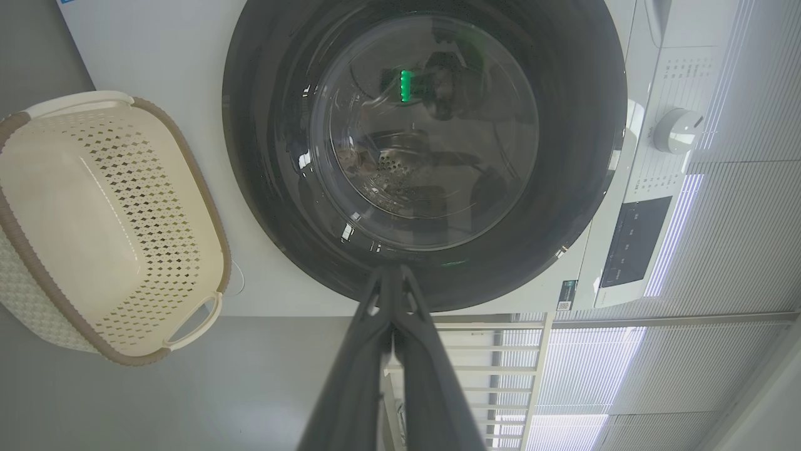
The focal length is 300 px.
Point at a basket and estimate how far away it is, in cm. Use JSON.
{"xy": [115, 255], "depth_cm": 42.6}
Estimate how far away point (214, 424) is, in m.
0.58
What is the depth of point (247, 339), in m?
0.70
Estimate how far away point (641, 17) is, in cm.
30.2
